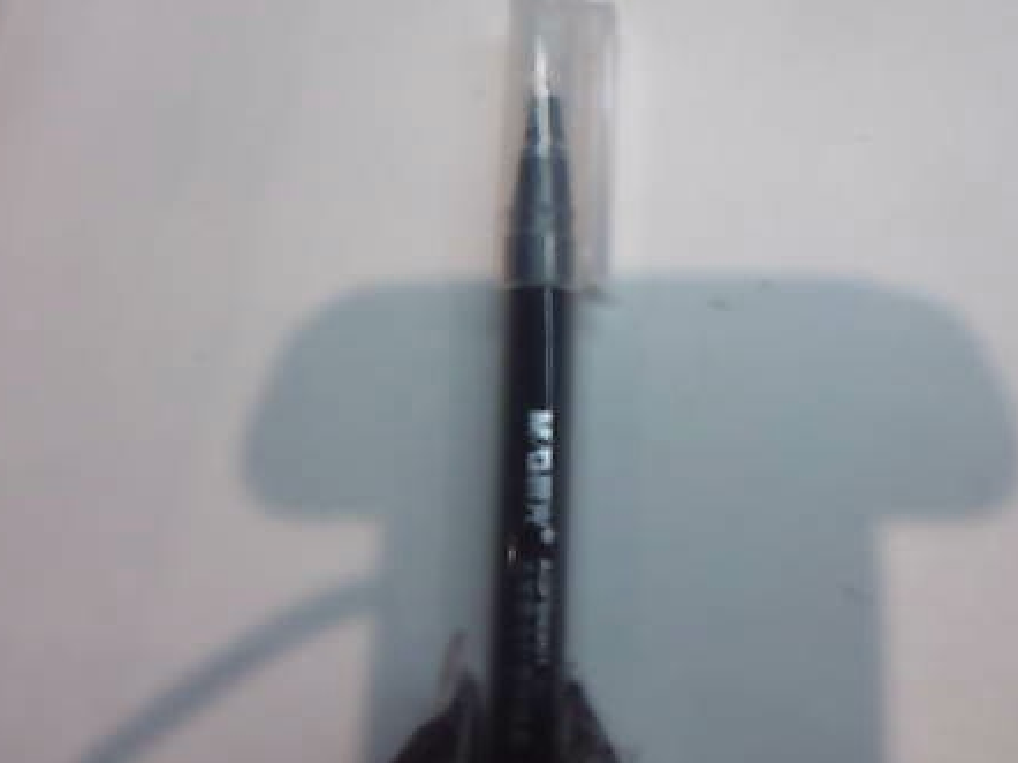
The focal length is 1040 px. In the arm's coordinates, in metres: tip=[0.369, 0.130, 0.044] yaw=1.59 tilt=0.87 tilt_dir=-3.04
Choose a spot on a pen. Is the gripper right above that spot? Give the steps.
Pen: at (540, 340)
Where the gripper would land: (529, 692)
Gap right in the picture: about 0.000 m
Gap up in the picture: about 0.036 m
Picture right, in the arm's axes = (cos(yaw), sin(yaw)) = (cos(1.59), sin(1.59)) = (-0.019, 1.000)
Picture up, in the arm's axes = (-sin(yaw), cos(yaw)) = (-1.000, -0.019)
Move = gap right * picture right + gap up * picture up = 0.000 * (-0.019, 1.000) + 0.036 * (-1.000, -0.019) = (-0.036, -0.001) m
New position = tip + move = (0.369, 0.130) + (-0.036, -0.001) = (0.333, 0.129) m
Distance to move = sqrt((-0.036)^2 + (-0.001)^2) = 0.036 m
Lined up (within 0.02 m)? 0.036 >= 0.02, so no
